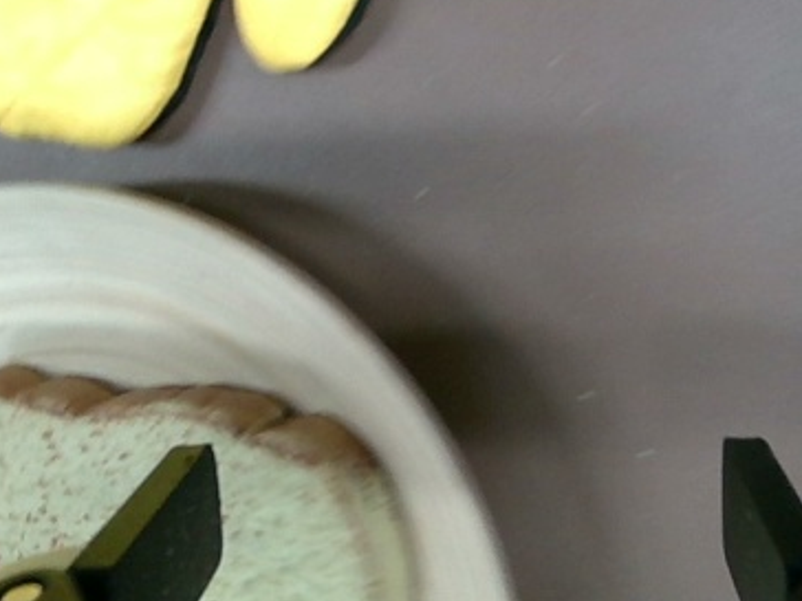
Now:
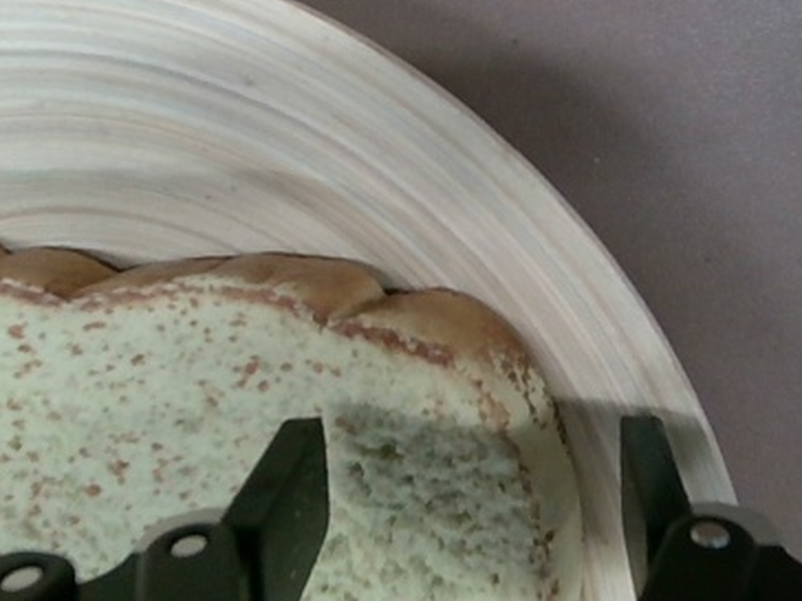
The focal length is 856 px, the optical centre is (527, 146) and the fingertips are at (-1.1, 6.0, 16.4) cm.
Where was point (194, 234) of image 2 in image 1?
[166, 370]
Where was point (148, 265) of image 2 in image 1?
[135, 390]
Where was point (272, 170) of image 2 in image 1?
[215, 332]
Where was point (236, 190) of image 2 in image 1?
[193, 342]
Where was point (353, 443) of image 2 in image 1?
[256, 516]
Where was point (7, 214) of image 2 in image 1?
[46, 351]
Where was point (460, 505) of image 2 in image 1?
[321, 560]
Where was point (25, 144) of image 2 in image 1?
[59, 307]
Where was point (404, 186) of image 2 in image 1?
[295, 346]
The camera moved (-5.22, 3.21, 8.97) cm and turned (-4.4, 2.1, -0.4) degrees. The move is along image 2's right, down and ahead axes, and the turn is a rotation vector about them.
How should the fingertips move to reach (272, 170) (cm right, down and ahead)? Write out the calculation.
Same point in image 1: (215, 332)
Lens distortion: small
With the camera's turn undone = (215, 332) rotated by (4.4, -2.1, 0.4) degrees = (182, 264)
Disparity in y = 264 - 170 = 94 px
Pixels from centre = 264 - 146 = 118 px
Depth = (focal length · move down - pixels from centre · move ahead) / disparity = (856 · 3.21 - 118 · 8.97) / 94 = (2747.76 - 1058.46) / 94 = 1689.3 / 94 = 18.0 cm
Right of the camera = (x - centre x) · depth / focal length = (272 - 527) · 18.0 / 856 = -5.4 cm
Down from the camera = (y - centre y) · depth / focal length = (170 - 146) · 18.0 / 856 = 0.5 cm
From the fingertips = (right, down, depth) - fingertips = (-5.4, 0.5, 18.0) - (-1.1, 6.0, 16.4) = (-4.3, -5.5, 1.6) cm
Between the fingers? no
